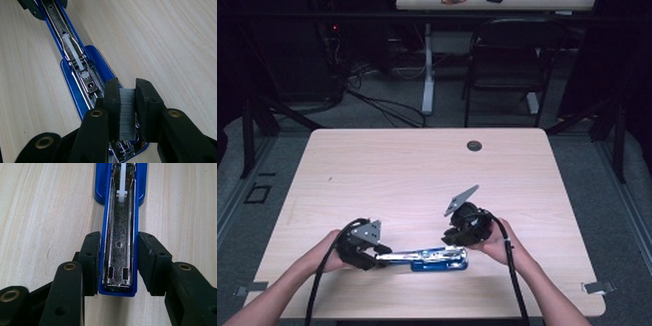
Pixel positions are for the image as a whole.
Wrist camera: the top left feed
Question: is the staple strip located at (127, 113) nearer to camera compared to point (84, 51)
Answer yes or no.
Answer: yes

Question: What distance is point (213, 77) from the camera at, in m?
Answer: roughly 0.160 metres

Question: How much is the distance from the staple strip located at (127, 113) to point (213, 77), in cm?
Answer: roughly 12.5 centimetres

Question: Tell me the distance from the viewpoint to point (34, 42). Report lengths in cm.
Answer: roughly 20.7 centimetres

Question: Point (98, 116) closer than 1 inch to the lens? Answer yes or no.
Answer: no

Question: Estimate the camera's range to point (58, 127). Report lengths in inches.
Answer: roughly 6.7 inches

